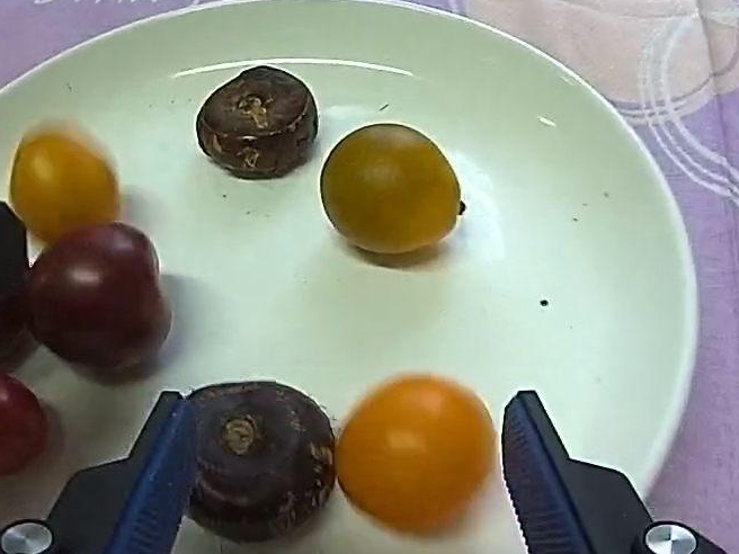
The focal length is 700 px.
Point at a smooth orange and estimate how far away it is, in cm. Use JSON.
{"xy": [413, 452], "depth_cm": 13.7}
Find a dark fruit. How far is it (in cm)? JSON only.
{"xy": [264, 483], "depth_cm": 14.5}
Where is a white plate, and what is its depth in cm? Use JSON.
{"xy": [563, 289], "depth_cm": 20.1}
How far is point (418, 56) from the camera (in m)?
0.261
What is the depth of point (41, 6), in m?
0.355
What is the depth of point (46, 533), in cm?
7.6
